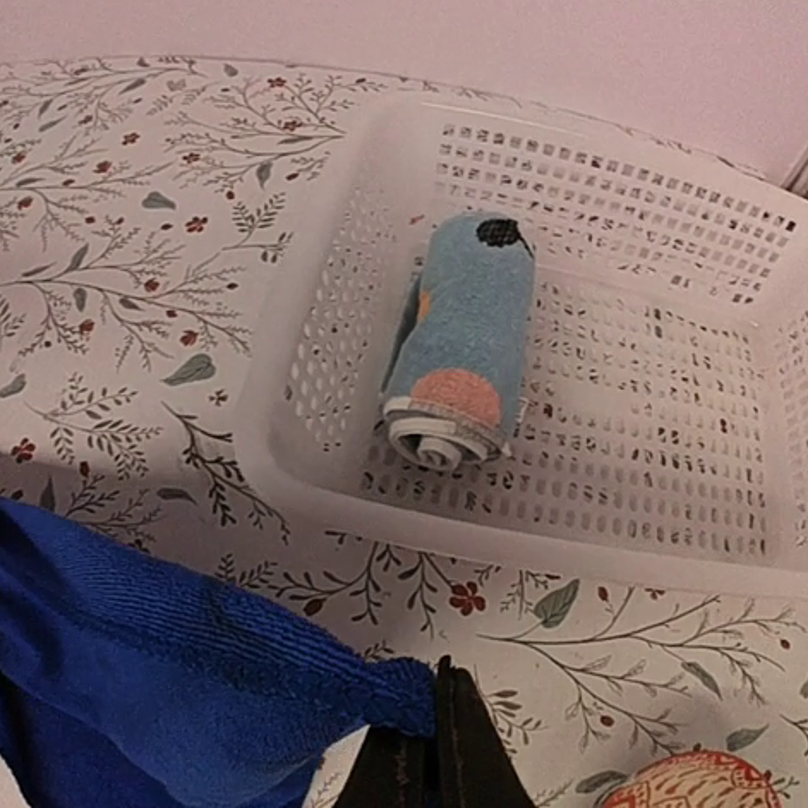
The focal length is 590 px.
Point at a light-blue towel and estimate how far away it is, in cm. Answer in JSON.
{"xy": [464, 337], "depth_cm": 29.3}
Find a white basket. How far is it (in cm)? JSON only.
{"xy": [558, 551], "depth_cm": 20.7}
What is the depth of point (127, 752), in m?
0.208
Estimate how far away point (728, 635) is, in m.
0.291
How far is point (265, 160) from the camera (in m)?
0.431
